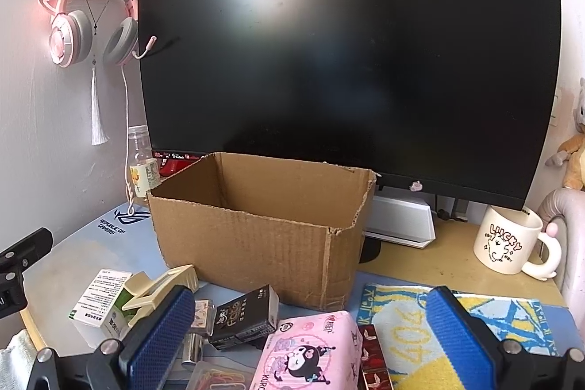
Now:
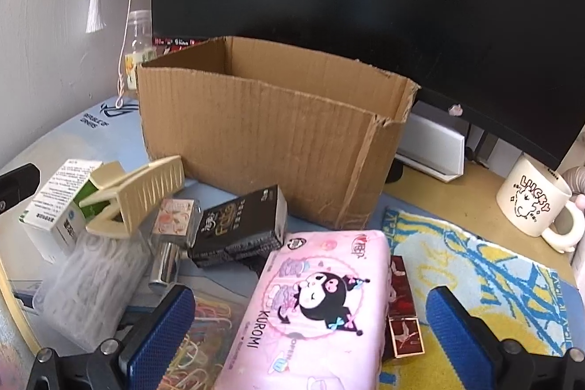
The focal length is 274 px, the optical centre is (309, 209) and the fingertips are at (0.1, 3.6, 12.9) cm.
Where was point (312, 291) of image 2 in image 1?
[296, 359]
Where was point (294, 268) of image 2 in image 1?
[285, 344]
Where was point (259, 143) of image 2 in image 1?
[251, 255]
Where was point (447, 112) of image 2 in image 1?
[409, 189]
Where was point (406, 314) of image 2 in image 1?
[377, 368]
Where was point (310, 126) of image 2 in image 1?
[285, 241]
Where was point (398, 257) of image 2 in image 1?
[370, 325]
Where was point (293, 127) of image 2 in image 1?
[273, 243]
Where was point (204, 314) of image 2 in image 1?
[225, 381]
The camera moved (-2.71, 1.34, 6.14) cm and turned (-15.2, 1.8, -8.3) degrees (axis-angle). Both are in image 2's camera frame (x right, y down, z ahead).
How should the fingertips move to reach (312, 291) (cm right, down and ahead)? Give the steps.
Match in image 1: (296, 359)
Lens distortion: too large to triangulate
Depth ~ 12.6 cm
Right of the camera = (x - centre x) * depth / focal length = (312 - 309) * 12.6 / 274 = 0.1 cm
Down from the camera = (y - centre y) * depth / focal length = (291 - 209) * 12.6 / 274 = 3.8 cm
Offset = (right, down, depth) - fingertips = (0.1, 3.8, 12.6) - (0.1, 3.6, 12.9) = (0.0, 0.2, -0.3) cm
Would the fingertips close on that exact spot? yes
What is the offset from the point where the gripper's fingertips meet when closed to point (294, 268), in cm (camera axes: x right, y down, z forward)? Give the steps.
Match in image 1: (285, 344)
Lens distortion: too large to triangulate
Depth ~ 14.2 cm
Right of the camera = (x - centre x) * depth / focal length = (294 - 309) * 14.2 / 274 = -0.8 cm
Down from the camera = (y - centre y) * depth / focal length = (268 - 209) * 14.2 / 274 = 3.1 cm
Offset = (right, down, depth) - fingertips = (-0.8, 3.1, 14.2) - (0.1, 3.6, 12.9) = (-0.9, -0.5, 1.3) cm
Would the fingertips close on that exact spot? maybe
